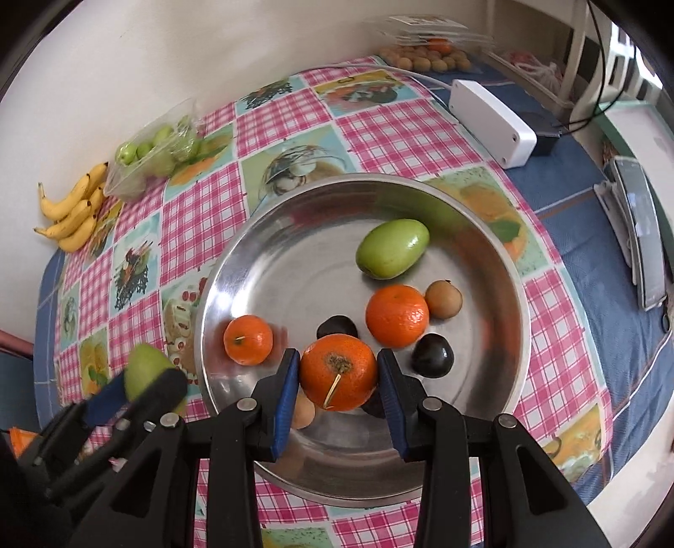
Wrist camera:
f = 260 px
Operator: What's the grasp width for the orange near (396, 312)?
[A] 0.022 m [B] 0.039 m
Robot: [B] 0.039 m
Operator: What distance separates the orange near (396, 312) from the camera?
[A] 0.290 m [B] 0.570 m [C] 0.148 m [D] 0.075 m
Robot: [C] 0.148 m
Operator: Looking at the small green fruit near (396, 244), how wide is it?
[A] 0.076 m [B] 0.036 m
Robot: [B] 0.036 m
